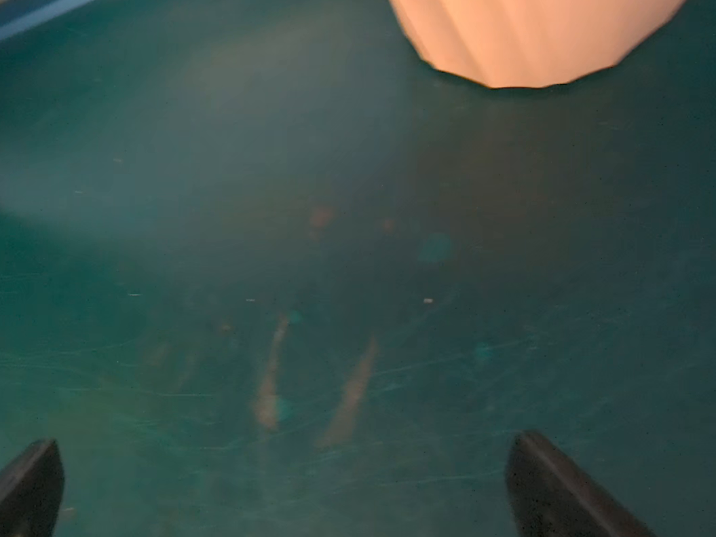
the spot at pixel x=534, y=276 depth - 24.9cm
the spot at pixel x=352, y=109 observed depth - 29.9cm
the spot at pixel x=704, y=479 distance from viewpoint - 21.6cm
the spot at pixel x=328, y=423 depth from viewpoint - 24.8cm
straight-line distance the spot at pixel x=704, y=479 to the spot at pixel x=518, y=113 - 17.1cm
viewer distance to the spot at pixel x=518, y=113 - 27.4cm
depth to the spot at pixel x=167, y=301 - 28.7cm
